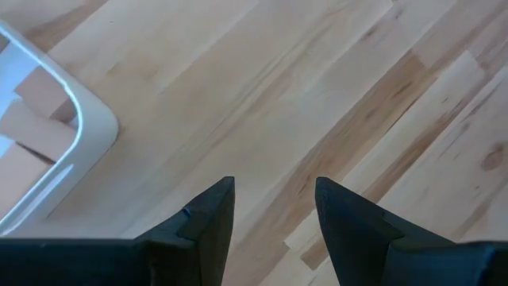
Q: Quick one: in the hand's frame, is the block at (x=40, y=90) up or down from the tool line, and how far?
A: 3.0cm up
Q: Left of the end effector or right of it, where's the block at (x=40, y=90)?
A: left
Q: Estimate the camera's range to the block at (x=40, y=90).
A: 18.8cm
